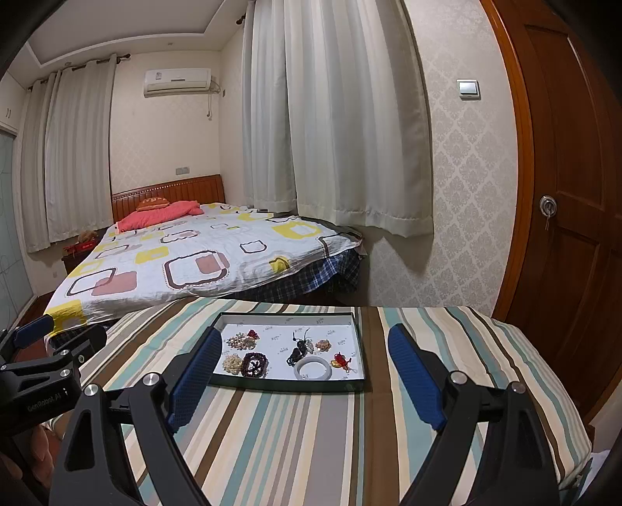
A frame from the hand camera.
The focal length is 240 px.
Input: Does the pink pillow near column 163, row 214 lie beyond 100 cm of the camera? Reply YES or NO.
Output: YES
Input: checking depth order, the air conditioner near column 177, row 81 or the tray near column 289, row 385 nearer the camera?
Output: the tray
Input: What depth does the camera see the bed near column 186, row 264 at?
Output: 88.2 cm
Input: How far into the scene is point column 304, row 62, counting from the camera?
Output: 98.4 cm
